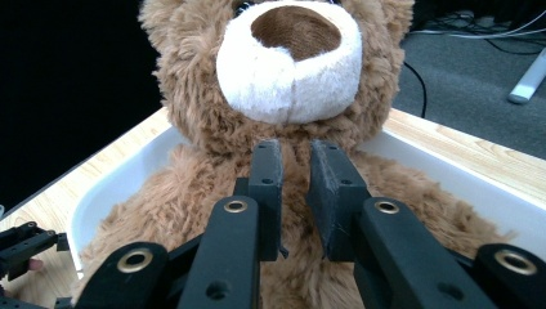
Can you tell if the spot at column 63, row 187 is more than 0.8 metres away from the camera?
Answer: no
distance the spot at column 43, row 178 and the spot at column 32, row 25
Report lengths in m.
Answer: roughly 0.527 metres
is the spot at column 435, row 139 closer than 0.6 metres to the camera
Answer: yes
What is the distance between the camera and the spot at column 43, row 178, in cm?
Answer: Roughly 100.5 centimetres from the viewpoint.
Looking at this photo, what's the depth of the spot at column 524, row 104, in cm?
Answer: I'd estimate 115.5 centimetres.
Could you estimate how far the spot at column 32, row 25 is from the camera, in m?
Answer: Looks like 0.782 metres.
